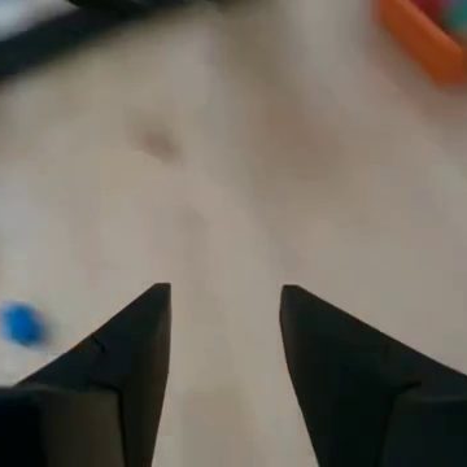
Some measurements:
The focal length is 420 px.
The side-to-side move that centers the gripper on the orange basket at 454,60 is 17.8cm right.
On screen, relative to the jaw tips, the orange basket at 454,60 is higher.
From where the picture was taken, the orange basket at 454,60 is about 29.8cm away.
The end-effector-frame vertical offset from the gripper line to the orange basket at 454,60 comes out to 6.7cm up.
